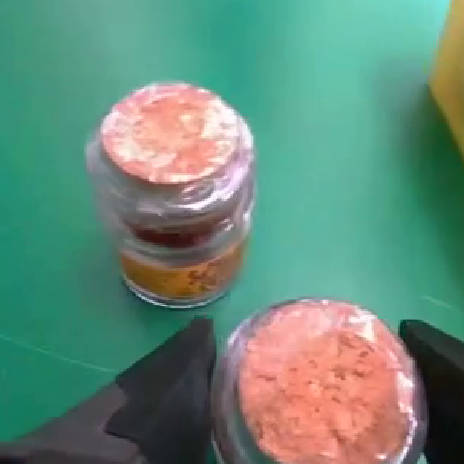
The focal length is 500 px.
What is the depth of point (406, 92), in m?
0.202
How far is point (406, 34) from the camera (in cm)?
22.0
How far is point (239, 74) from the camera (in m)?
0.201
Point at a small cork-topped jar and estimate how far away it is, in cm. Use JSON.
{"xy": [319, 398], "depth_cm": 8.0}
